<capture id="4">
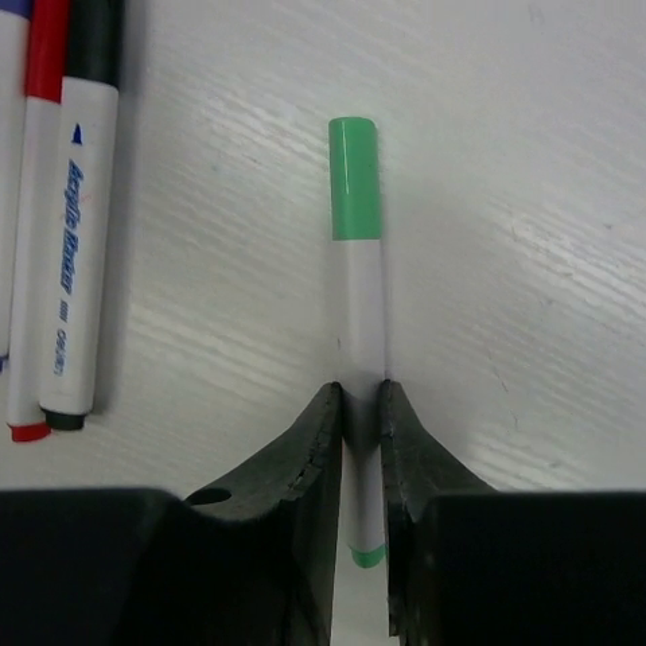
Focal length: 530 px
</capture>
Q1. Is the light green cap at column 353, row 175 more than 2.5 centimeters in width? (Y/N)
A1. N

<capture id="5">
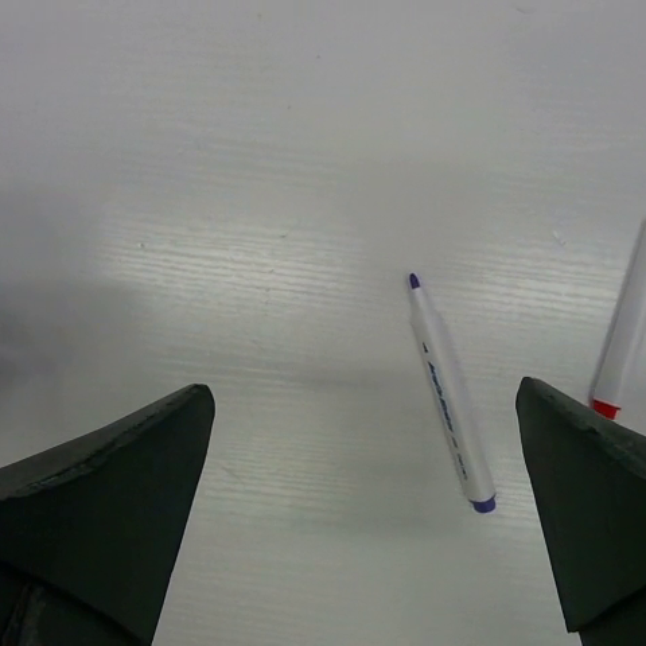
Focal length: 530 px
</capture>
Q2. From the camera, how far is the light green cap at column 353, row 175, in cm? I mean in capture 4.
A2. 13.6 centimeters

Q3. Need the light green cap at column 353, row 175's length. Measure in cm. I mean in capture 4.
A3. 3.0 centimeters

